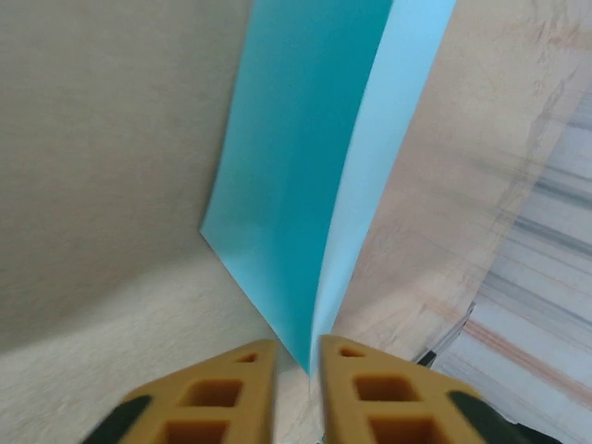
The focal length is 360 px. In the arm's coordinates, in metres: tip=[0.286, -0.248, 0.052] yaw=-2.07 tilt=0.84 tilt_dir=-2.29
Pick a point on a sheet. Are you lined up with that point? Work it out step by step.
Sheet: pixel (304, 157)
Where the gripper would land if it went straight down: (285, 343)
Offset right in the image ≈ 0.014 m
Offset up in the image ≈ 0.047 m
Image right, in the arm's axes = (cos(yaw), sin(yaw)) = (cos(-2.07), sin(-2.07)) = (-0.479, -0.878)
Image up, in the arm's axes = (-sin(yaw), cos(yaw)) = (0.878, -0.479)
Move = offset right * image right + offset up * image up = 0.014 * (-0.479, -0.878) + 0.047 * (0.878, -0.479) = (0.035, -0.035) m
New position = tip + move = (0.286, -0.248) + (0.035, -0.035) = (0.321, -0.283) m
Length of the move = sqrt(0.035^2 + (-0.035)^2) = 0.049 m
Lined up (within 0.02 m)? 0.049 >= 0.02, so no
